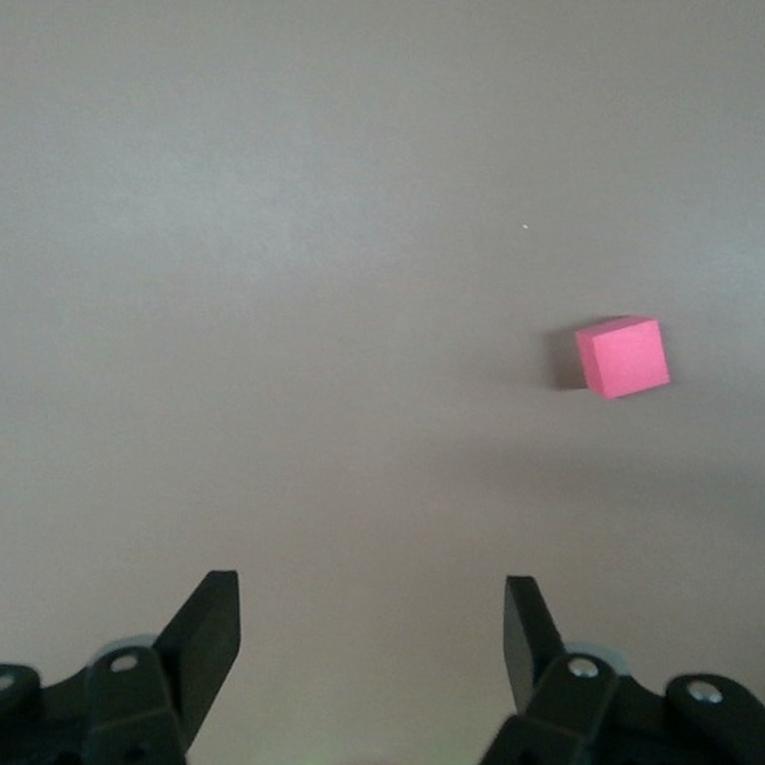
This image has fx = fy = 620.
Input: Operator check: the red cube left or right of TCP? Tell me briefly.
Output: Confirmed: right.
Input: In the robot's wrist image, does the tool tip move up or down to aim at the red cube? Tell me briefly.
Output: Go up to aim at the red cube.
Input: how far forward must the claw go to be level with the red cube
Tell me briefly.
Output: About 0.392 metres along the axis.
